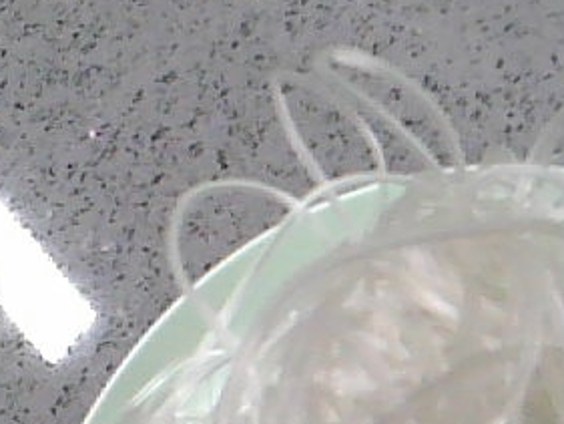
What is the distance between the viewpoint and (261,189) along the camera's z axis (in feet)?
0.795

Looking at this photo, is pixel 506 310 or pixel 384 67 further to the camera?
pixel 384 67

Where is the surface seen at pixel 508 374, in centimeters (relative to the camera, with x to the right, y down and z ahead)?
(3.1, 2.2, 13.3)

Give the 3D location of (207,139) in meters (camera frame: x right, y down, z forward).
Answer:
(-0.019, -0.018, 0.258)

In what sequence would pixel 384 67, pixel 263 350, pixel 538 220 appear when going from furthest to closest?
1. pixel 384 67
2. pixel 538 220
3. pixel 263 350

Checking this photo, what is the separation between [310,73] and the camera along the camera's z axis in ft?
0.831

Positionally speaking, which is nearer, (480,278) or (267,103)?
(480,278)

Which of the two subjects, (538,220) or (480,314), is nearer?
(480,314)

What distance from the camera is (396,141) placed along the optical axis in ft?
0.768

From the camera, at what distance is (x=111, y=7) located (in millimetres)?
292

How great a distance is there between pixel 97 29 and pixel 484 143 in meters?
0.123

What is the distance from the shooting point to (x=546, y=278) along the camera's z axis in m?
0.164

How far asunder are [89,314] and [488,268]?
4.88 inches

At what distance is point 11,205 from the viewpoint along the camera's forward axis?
10.86 inches

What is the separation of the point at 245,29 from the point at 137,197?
0.053 metres

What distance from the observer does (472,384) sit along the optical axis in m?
0.132

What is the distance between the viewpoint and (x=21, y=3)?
0.307m

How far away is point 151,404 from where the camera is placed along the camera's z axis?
0.213 m

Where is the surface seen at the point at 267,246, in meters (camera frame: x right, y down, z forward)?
(-0.003, 0.008, 0.221)

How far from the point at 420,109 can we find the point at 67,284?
0.100 meters

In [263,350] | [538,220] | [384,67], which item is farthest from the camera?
[384,67]
